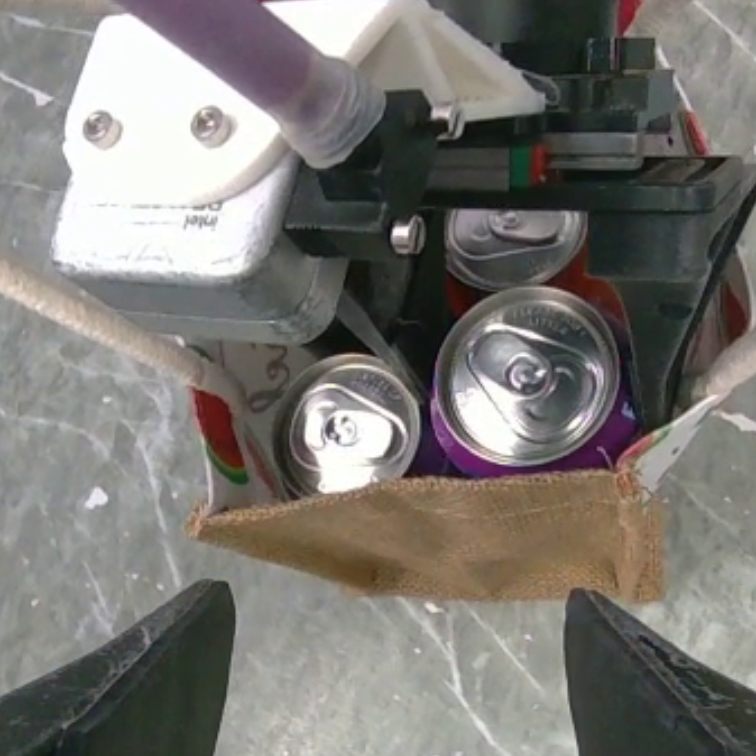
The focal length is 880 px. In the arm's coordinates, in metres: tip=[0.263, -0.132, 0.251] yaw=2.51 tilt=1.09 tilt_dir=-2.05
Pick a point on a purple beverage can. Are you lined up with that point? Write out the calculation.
Purple beverage can: pixel (530, 391)
Going straight down, the gripper lands at: (574, 651)
Offset right in the image ≈ 0.006 m (measured parallel to the ground, though from here the point appears left of the landing spot)
Offset up in the image ≈ 0.068 m
Image right, in the arm's axes = (cos(yaw), sin(yaw)) = (cos(2.51), sin(2.51)) = (-0.807, 0.590)
Image up, in the arm's axes = (-sin(yaw), cos(yaw)) = (-0.590, -0.807)
Move = offset right × image right + offset up × image up = 0.006 × (-0.807, 0.590) + 0.068 × (-0.590, -0.807) = (-0.045, -0.051) m
Target = tip + move = (0.263, -0.132) + (-0.045, -0.051) = (0.218, -0.183) m
Length of the move = √((-0.045)² + (-0.051)²) = 0.068 m
Lined up (within 0.02 m)? 0.068 ≥ 0.02, so no
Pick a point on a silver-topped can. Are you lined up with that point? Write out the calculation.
Silver-topped can: pixel (351, 418)
Going straight down, the gripper lands at: (574, 651)
Offset right in the image ≈ -0.059 m
Offset up in the image ≈ 0.074 m
Image right, in the arm's axes = (cos(yaw), sin(yaw)) = (cos(2.51), sin(2.51)) = (-0.807, 0.590)
Image up, in the arm's axes = (-sin(yaw), cos(yaw)) = (-0.590, -0.807)
Move = offset right × image right + offset up × image up = -0.059 × (-0.807, 0.590) + 0.074 × (-0.590, -0.807) = (0.004, -0.095) m
Target = tip + move = (0.263, -0.132) + (0.004, -0.095) = (0.267, -0.227) m
Length of the move = √(0.004² + (-0.095)²) = 0.095 m
Lined up (within 0.02 m)? 0.095 ≥ 0.02, so no
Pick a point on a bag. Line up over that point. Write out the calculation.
Bag: pixel (514, 537)
Going straight down, the gripper lands at: (574, 651)
Offset right in the image ≈ -0.009 m
Offset up in the image ≈ 0.036 m
Image right, in the arm's axes = (cos(yaw), sin(yaw)) = (cos(2.51), sin(2.51)) = (-0.807, 0.590)
Image up, in the arm's axes = (-sin(yaw), cos(yaw)) = (-0.590, -0.807)
Move = offset right × image right + offset up × image up = -0.009 × (-0.807, 0.590) + 0.036 × (-0.590, -0.807) = (-0.014, -0.034) m
Target = tip + move = (0.263, -0.132) + (-0.014, -0.034) = (0.249, -0.166) m
Length of the move = √((-0.014)² + (-0.034)²) = 0.037 m
Already lined up (within 0.02 m)? 0.037 ≥ 0.02, so no
